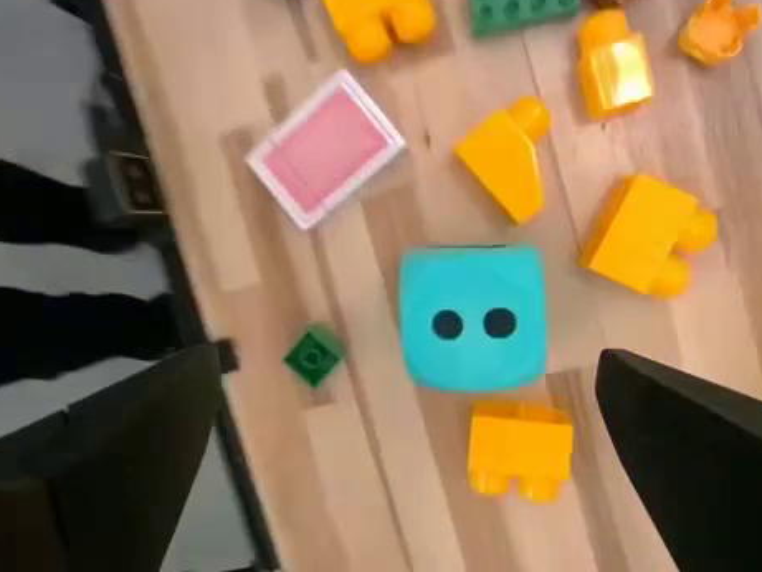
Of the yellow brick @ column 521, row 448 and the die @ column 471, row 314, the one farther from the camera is the yellow brick.
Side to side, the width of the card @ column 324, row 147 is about 0.092 metres.
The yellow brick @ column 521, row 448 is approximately 0.066 metres in width.
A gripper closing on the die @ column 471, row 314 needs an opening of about 0.079 metres.
